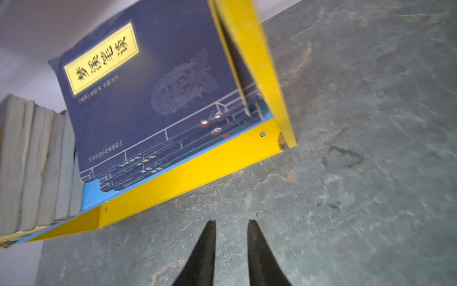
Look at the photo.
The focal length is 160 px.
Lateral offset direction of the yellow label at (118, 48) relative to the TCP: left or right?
left
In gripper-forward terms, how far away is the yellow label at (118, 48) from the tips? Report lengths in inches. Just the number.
4.4
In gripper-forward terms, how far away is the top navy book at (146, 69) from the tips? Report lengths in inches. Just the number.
3.6
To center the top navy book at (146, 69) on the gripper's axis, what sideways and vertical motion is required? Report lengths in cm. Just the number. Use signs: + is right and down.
-7.2, -7.4
